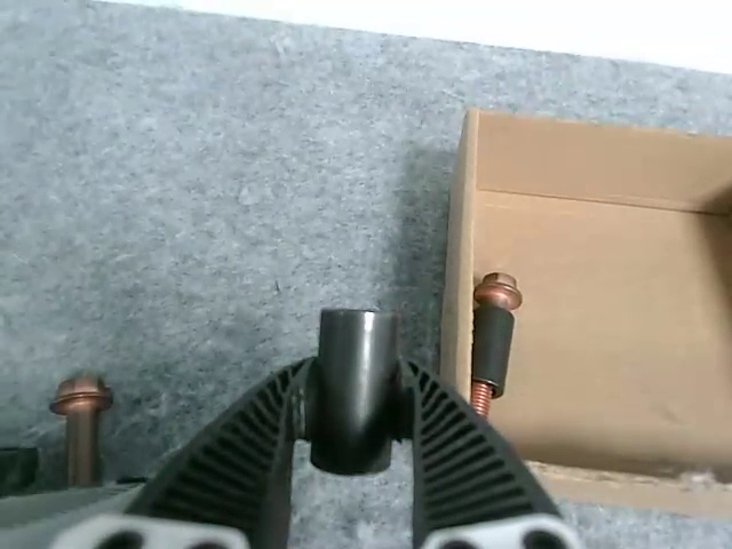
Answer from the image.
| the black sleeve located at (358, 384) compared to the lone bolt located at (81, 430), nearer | black sleeve |
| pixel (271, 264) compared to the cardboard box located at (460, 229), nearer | cardboard box located at (460, 229) |
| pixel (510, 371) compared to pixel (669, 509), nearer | pixel (669, 509) |
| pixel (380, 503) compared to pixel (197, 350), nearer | pixel (380, 503) |
